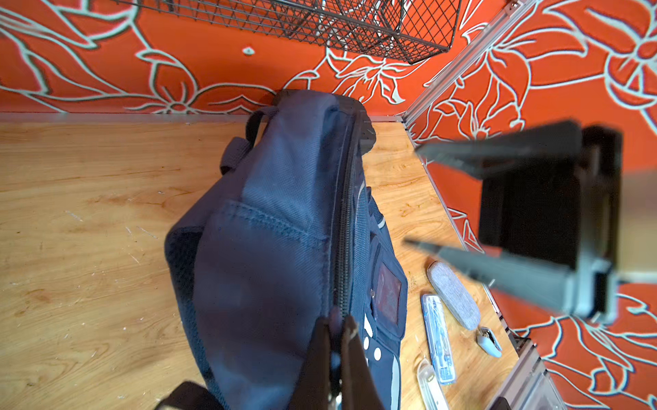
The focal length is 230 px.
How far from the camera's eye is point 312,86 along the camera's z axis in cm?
54.4

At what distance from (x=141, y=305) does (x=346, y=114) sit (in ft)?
1.212

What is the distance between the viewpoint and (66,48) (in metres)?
0.310

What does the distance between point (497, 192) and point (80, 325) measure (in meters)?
0.474

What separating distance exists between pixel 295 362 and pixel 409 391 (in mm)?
463

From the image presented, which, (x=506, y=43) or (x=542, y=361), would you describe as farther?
(x=542, y=361)

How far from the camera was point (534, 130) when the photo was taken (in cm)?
12.6

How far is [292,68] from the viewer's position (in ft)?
1.577

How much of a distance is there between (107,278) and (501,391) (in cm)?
79.1

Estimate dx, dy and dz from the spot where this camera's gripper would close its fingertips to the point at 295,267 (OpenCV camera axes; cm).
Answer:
(-1.7, -2.0, 1.6)

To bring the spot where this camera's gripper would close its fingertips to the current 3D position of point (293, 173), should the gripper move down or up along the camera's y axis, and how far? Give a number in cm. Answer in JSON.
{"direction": "up", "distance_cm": 6.3}

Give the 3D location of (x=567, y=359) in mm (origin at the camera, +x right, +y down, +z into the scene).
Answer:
(601, 392, 591)

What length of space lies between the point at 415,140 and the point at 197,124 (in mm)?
696

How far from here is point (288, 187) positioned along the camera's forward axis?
0.403ft

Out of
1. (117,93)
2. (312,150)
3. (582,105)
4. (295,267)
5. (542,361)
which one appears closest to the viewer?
(295,267)

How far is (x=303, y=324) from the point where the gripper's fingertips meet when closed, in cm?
1.5

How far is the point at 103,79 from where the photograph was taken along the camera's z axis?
0.359 metres

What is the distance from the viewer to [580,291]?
116mm

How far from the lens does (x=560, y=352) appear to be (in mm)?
600

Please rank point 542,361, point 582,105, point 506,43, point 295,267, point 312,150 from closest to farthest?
point 295,267
point 312,150
point 582,105
point 506,43
point 542,361

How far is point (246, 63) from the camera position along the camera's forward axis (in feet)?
1.412

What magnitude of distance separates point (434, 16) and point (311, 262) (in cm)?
56.5

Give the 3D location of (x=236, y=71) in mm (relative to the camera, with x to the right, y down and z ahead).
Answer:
(-183, -223, 436)

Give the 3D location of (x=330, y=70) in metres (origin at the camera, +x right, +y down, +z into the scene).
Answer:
(-0.007, -0.269, 0.522)

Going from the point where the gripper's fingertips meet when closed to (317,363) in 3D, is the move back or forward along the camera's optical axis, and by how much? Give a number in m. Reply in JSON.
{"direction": "back", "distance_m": 0.025}

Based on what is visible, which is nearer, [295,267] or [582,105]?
[295,267]

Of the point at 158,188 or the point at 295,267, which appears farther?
the point at 158,188
